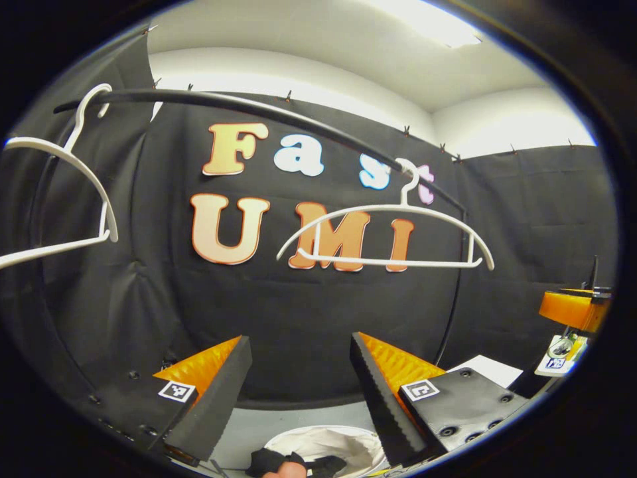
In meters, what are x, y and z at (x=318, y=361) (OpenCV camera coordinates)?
(0.012, 0.697, 0.904)

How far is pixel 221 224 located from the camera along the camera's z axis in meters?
0.782

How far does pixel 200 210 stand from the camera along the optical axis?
75.2 cm

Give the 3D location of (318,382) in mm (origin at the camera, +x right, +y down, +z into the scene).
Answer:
(19, 886, 916)

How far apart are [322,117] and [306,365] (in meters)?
1.421

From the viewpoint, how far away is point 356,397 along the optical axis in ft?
3.133

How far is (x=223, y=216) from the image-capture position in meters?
0.781

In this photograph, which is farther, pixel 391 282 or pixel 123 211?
pixel 391 282

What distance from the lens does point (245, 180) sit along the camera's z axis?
0.793 m

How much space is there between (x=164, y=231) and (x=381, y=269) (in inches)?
37.71

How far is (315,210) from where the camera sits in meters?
0.857

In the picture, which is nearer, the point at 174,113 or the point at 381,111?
the point at 174,113

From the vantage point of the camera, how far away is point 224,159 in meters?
0.764

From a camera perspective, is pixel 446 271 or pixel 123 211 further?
pixel 446 271

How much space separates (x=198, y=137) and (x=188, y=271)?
675 mm

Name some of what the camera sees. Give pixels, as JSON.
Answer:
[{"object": "dark crumpled clothes", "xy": [273, 459]}]

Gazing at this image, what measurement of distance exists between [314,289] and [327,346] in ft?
1.166

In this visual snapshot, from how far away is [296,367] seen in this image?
88.7cm
